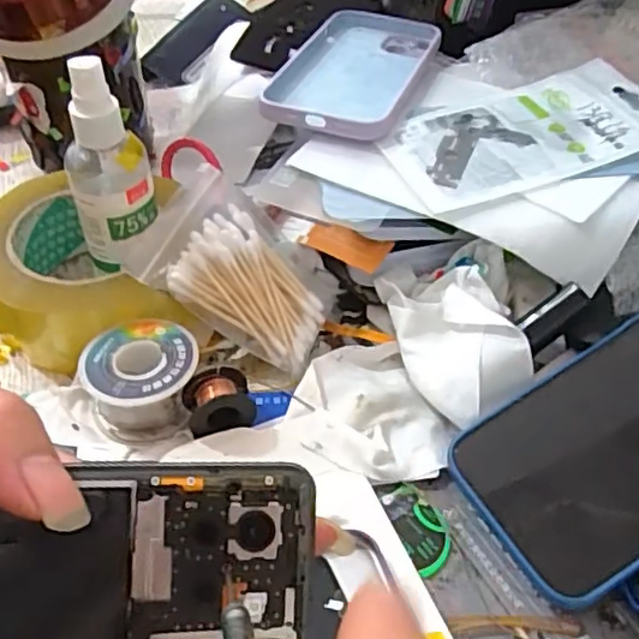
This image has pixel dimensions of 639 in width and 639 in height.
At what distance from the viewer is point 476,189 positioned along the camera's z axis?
0.345 metres

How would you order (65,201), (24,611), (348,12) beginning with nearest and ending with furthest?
(24,611), (65,201), (348,12)

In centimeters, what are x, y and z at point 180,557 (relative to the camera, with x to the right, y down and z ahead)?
(-3.7, 6.4, 18.4)

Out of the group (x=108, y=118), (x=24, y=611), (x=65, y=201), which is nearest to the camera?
(x=24, y=611)

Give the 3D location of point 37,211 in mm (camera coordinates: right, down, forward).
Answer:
(-155, -59, 372)

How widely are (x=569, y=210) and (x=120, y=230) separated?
0.217 m

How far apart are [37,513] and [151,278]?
17.6cm

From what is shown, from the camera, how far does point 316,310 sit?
1.163ft

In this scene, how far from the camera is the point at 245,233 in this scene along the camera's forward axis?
348 millimetres

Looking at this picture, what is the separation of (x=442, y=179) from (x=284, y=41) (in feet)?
0.580

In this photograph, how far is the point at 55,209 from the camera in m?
0.383

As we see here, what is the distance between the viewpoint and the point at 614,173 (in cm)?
34.7

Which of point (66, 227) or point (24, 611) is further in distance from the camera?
point (66, 227)

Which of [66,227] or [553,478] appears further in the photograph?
[66,227]

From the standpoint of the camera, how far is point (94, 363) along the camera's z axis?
1.024 ft

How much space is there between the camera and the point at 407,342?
12.94 inches

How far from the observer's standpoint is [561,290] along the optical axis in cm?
32.2

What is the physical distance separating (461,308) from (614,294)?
0.232ft

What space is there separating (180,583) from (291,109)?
263mm

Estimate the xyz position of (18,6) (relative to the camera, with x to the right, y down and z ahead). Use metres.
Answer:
(-0.155, -0.161, 0.349)

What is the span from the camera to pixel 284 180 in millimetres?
362

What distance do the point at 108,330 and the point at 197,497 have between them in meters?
0.162

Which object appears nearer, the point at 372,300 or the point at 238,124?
the point at 372,300
